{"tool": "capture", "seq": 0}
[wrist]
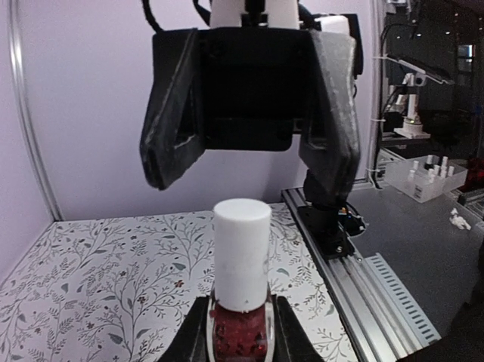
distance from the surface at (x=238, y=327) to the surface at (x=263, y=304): 0.011 m.
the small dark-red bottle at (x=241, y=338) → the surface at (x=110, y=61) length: 0.690 m.
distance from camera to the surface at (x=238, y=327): 0.066 m.
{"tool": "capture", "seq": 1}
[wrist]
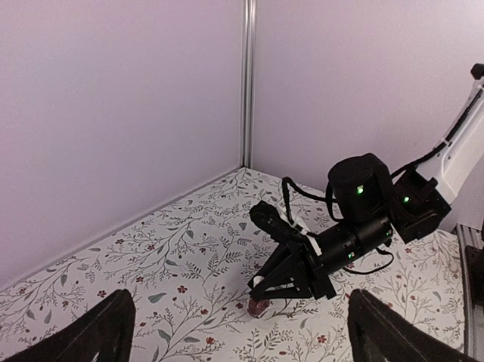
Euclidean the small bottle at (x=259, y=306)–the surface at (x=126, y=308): 0.281 m.
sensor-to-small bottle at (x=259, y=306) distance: 0.326 m.
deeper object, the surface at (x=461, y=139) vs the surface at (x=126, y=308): The surface at (x=461, y=139).
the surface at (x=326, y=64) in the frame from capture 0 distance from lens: 0.090 m.
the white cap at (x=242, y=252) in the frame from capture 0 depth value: 0.062 m.
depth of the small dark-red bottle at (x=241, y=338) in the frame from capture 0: 0.065 m.
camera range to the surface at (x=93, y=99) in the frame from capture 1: 0.440 m.
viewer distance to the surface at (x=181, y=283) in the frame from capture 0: 0.436 m.
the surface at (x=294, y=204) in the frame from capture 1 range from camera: 0.657 m.
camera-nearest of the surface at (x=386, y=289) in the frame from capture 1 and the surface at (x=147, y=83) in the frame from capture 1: The surface at (x=386, y=289) in the frame from capture 1.
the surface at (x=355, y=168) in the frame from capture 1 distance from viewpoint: 0.280 m.
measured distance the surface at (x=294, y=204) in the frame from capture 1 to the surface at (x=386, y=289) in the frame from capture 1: 0.327 m.
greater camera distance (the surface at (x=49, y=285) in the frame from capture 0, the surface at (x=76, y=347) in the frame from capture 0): The surface at (x=49, y=285) in the frame from capture 0.
